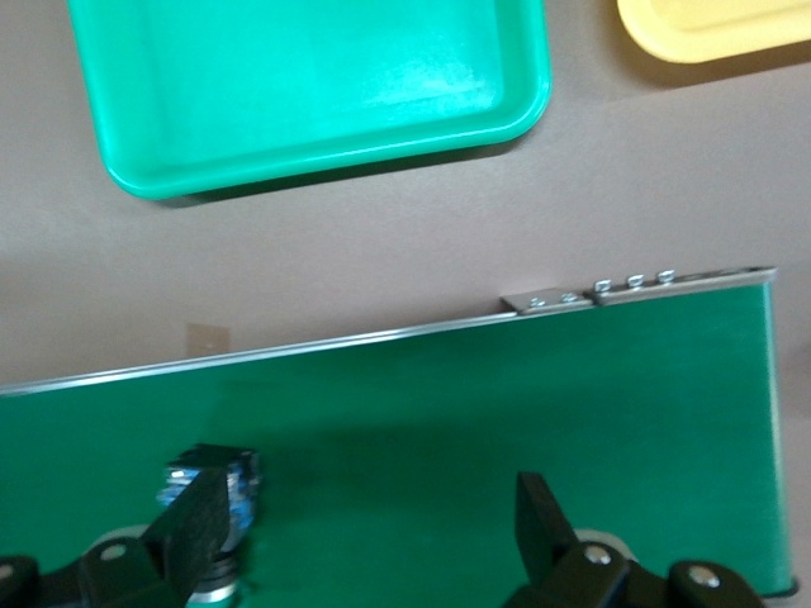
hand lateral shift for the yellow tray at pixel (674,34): Right: 143 millimeters.
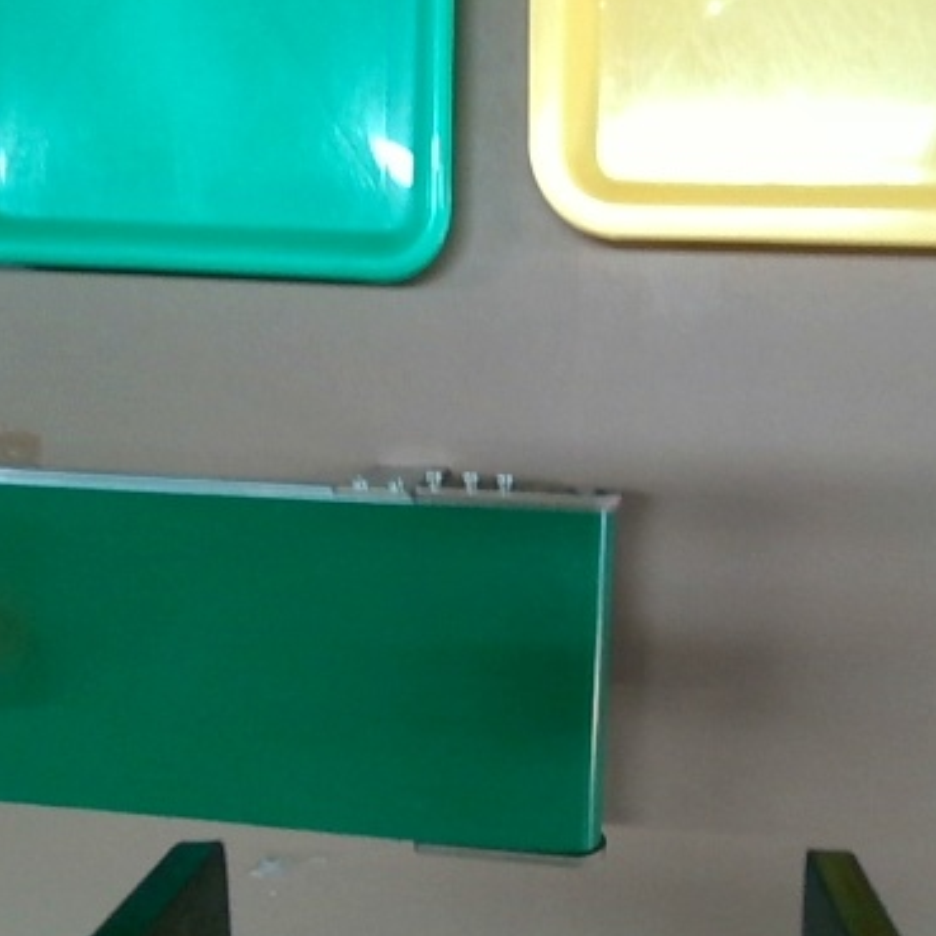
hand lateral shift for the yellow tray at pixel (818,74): Right: 108 millimeters.
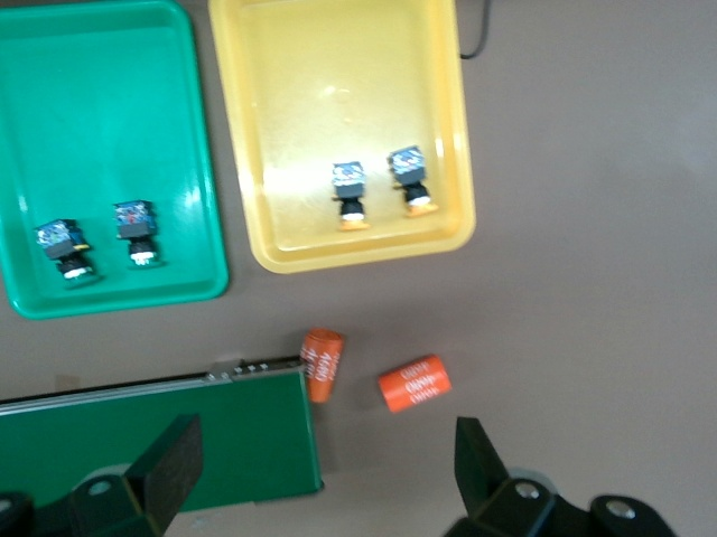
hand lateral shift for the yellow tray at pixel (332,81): Left: 20 millimeters.
